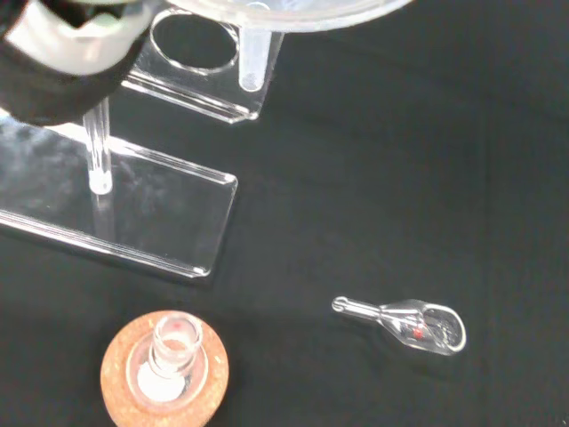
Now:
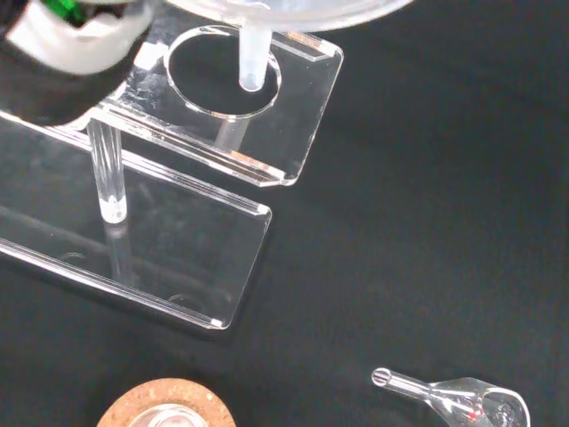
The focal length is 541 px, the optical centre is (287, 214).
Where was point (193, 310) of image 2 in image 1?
[177, 262]
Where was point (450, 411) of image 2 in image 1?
[398, 327]
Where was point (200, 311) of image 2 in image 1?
[183, 262]
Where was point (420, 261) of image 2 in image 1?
[365, 213]
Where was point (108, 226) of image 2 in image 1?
[95, 197]
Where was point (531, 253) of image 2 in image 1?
[456, 202]
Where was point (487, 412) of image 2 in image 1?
[430, 328]
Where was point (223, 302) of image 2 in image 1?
[202, 254]
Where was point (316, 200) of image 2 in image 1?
[274, 169]
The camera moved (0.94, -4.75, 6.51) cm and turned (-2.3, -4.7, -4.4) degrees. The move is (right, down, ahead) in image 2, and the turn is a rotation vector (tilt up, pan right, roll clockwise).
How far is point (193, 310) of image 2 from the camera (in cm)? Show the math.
Same point in image 1: (177, 262)
Lens distortion: small
With the camera's turn undone = (177, 262) rotated by (2.3, 4.7, 4.4) degrees = (220, 233)
Parallax in y = 233 - 310 = -77 px
Pixels from centre = 233 - 214 = 19 px
Depth = (focal length * move down - pixels from centre * move ahead) / parallax = (541 * (-4.75) - 19 * 6.51) / (-77) = (-2569.75 - 123.69) / (-77) = -2693.44 / (-77) = 35.0 cm
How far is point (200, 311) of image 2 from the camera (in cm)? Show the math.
Same point in image 1: (183, 262)
Lens distortion: small
With the camera's turn undone = (183, 262) rotated by (2.3, 4.7, 4.4) degrees = (226, 233)
Parallax in y = 233 - 311 = -78 px
Pixels from centre = 233 - 214 = 19 px
Depth = (focal length * move down - pixels from centre * move ahead) / parallax = (541 * (-4.75) - 19 * 6.51) / (-78) = (-2569.75 - 123.69) / (-78) = -2693.44 / (-78) = 34.5 cm
